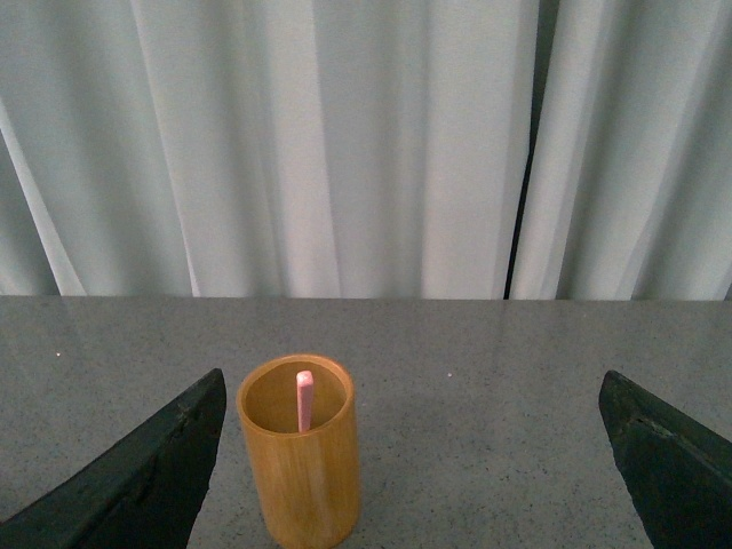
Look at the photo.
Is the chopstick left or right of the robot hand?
left
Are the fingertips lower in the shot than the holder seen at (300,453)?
no
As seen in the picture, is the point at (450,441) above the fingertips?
no
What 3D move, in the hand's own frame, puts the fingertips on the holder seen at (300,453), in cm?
5.1 to the left, 17.1 down and 12.0 forward
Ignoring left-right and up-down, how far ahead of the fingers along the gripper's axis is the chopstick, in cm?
9.9
